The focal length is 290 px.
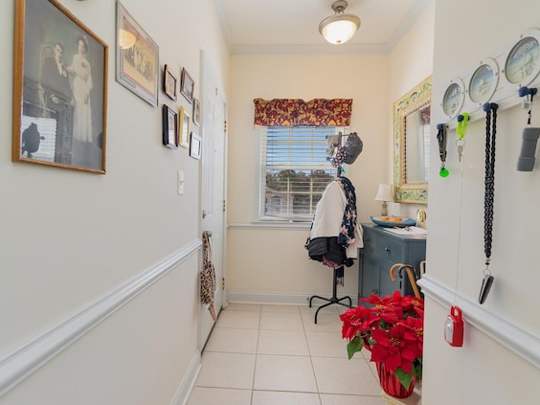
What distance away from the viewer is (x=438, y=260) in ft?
3.42

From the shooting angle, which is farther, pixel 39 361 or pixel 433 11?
pixel 433 11

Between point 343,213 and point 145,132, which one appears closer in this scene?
point 145,132

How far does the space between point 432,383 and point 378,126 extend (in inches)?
103

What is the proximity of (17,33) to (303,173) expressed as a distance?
2.83 meters

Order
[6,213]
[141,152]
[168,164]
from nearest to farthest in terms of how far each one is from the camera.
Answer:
1. [6,213]
2. [141,152]
3. [168,164]

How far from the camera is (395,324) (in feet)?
4.30

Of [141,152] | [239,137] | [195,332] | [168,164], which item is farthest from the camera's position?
[239,137]

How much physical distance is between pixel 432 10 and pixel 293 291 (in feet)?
9.19

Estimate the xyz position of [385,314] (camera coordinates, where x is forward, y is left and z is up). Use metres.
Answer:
(1.35, -0.52, -0.50)

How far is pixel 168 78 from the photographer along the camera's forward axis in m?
1.34

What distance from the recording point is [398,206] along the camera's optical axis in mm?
2851

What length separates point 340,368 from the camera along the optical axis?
80.9 inches

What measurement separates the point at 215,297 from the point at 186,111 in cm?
172

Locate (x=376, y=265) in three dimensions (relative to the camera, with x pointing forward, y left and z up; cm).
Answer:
(261, -93, -55)

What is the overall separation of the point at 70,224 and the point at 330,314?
2725 millimetres

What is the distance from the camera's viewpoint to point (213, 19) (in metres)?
2.34

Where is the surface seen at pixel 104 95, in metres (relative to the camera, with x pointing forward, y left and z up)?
(0.82, 0.48, 0.31)

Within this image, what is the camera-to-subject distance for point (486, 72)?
2.66ft

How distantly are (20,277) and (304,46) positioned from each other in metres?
3.23

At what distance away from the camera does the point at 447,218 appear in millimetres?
992

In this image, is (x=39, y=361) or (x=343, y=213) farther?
(x=343, y=213)

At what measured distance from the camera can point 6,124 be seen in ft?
1.68
